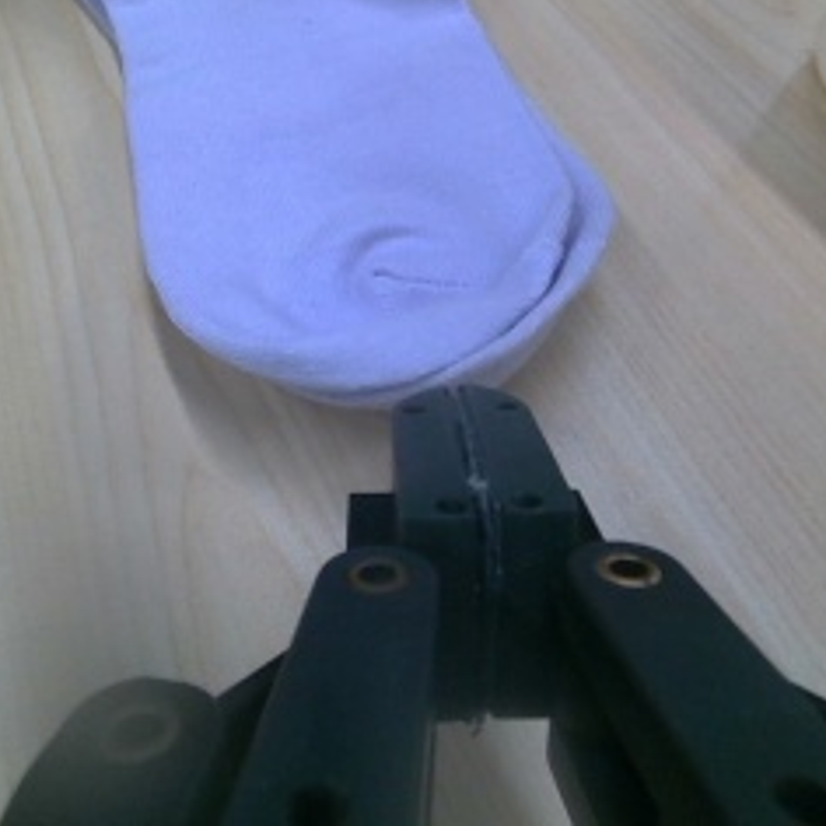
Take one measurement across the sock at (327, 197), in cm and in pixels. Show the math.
Physical size: about 9.2 cm
Opposite edges: (138, 197), (607, 197)
Size in pixels = 607 - 138 = 469 px
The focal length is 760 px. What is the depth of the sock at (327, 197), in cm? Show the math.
Distance from the camera = focal length * physical size / size in pixels = 760 * 9.2 / 469 = 14.9 cm
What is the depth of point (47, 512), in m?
0.130
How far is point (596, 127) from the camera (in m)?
0.168
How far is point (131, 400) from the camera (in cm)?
14.0
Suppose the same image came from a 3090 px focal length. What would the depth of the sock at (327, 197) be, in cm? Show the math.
Distance from the camera = focal length * physical size / size in pixels = 3090 * 9.2 / 469 = 60.6 cm
